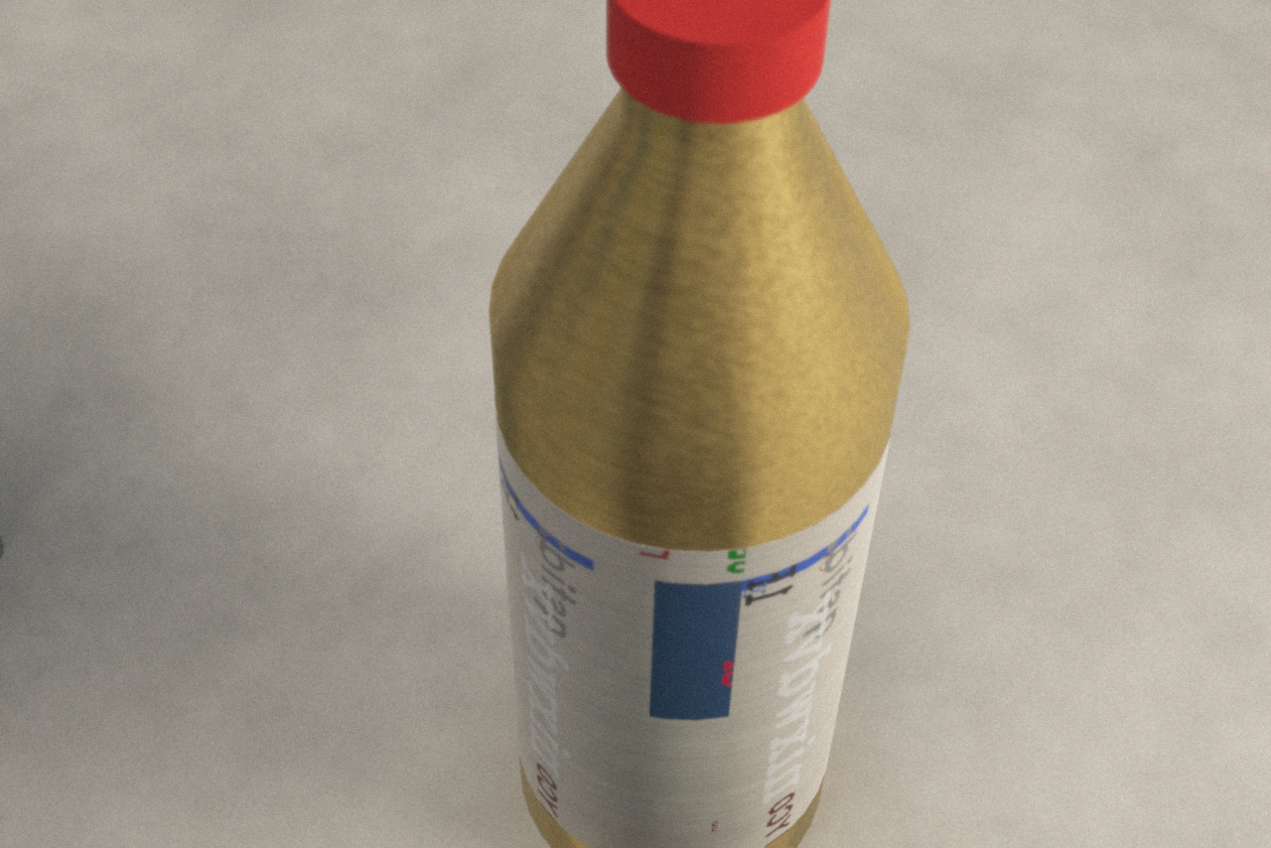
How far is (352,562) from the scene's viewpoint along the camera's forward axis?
428mm

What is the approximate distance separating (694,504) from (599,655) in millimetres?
50

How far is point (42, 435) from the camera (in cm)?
45.2

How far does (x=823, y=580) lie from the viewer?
0.978 ft

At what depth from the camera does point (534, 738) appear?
1.155ft

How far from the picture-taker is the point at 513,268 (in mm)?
277

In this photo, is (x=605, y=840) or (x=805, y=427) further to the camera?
(x=605, y=840)

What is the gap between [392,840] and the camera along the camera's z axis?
38.1 centimetres

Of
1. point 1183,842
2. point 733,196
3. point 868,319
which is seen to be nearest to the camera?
point 733,196

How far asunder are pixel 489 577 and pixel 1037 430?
14.6 centimetres

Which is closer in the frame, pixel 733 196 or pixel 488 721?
pixel 733 196

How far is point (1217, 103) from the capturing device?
54.4 cm

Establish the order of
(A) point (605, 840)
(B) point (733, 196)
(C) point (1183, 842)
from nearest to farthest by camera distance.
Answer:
(B) point (733, 196) → (A) point (605, 840) → (C) point (1183, 842)

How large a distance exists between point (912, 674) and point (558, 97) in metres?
0.221

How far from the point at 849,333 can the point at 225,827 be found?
195 mm

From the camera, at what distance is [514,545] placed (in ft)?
1.016

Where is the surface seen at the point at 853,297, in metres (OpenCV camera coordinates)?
(0.032, -0.019, 0.264)

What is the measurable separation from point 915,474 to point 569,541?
0.180 metres

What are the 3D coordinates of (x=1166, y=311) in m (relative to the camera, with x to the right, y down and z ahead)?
(0.144, -0.031, 0.486)

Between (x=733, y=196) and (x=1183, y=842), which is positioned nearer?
(x=733, y=196)

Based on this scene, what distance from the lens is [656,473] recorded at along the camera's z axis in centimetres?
26.5

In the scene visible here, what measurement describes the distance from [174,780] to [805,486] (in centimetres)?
18.5

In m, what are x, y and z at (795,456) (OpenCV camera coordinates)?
(0.024, 0.005, 0.265)
